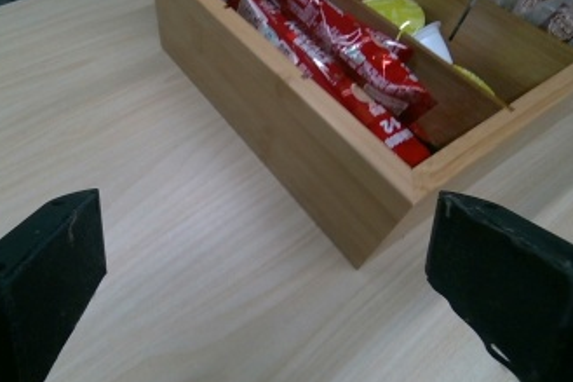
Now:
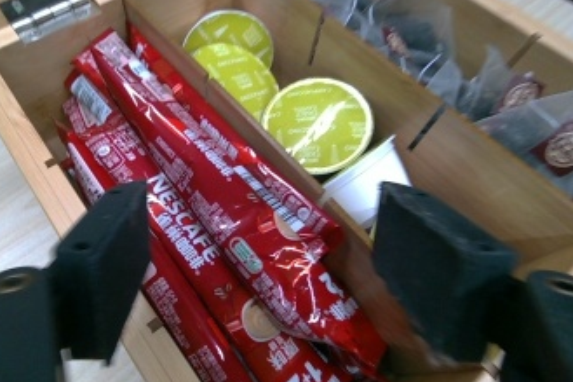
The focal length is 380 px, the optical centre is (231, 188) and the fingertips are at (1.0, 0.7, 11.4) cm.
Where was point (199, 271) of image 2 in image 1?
[322, 67]
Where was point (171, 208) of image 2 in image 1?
[302, 37]
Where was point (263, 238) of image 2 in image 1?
[365, 45]
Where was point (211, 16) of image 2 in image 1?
out of view
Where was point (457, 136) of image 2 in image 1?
[487, 16]
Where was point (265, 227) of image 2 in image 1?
[366, 39]
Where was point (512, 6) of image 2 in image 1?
out of view
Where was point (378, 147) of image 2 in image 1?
[429, 25]
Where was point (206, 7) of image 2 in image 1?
out of view
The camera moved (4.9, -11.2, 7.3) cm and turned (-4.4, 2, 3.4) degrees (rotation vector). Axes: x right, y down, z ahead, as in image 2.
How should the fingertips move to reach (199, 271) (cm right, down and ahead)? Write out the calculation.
In image 1: (322, 67)
Lens distortion: small
Corrected for the turn = (322, 67) rotated by (4.4, -2, -3.4) degrees = (302, 30)
Parallax in y = 30 - 271 = -241 px
Pixels from centre = 30 - 188 = -158 px
Depth = (focal length * move down - pixels from centre * move ahead) / parallax = (380 * (-11.2) - (-158) * 7.3) / (-241) = (-4256 - (-1153.4)) / (-241) = -3102.6 / (-241) = 12.9 cm
Right of the camera = (x - centre x) * depth / focal length = (199 - 231) * 12.9 / 380 = -1.1 cm
Down from the camera = (y - centre y) * depth / focal length = (271 - 188) * 12.9 / 380 = 2.8 cm
Offset = (right, down, depth) - fingertips = (-1.1, 2.8, 12.9) - (1.0, 0.7, 11.4) = (-2.1, 2.1, 1.5) cm
Is that point where the fingertips would close? no
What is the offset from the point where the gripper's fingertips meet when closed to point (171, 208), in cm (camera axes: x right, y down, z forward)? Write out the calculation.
In image 1: (302, 37)
Lens distortion: small
Corrected for the turn = (302, 37) rotated by (4.4, -2, -3.4) degrees = (280, -1)
Parallax in y = -1 - 208 = -209 px
Pixels from centre = -1 - 188 = -189 px
Depth = (focal length * move down - pixels from centre * move ahead) / parallax = (380 * (-11.2) - (-189) * 7.3) / (-209) = (-4256 - (-1379.7)) / (-209) = -2876.3 / (-209) = 13.8 cm
Right of the camera = (x - centre x) * depth / focal length = (171 - 231) * 13.8 / 380 = -2.2 cm
Down from the camera = (y - centre y) * depth / focal length = (208 - 188) * 13.8 / 380 = 0.7 cm
Offset = (right, down, depth) - fingertips = (-2.2, 0.7, 13.8) - (1.0, 0.7, 11.4) = (-3.2, 0.0, 2.4) cm
Is that point where the fingertips would close? no
